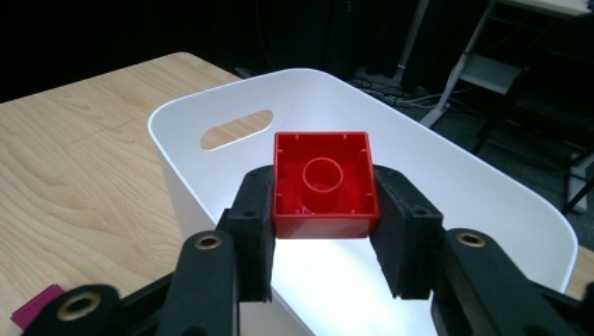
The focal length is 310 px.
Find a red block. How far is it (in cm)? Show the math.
Location: (324, 199)
Endpoints: (325, 132), (325, 237)
Apparent span = 237 - 132 = 105 px
Physical span: about 3.4 cm
Depth = focal length * physical span / apparent span = 310 * 3.4 / 105 = 10.0 cm
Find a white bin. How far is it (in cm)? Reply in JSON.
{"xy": [328, 283], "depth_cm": 29.1}
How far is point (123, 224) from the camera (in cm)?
31.7
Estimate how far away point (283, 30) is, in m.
1.469
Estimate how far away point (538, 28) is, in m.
1.499
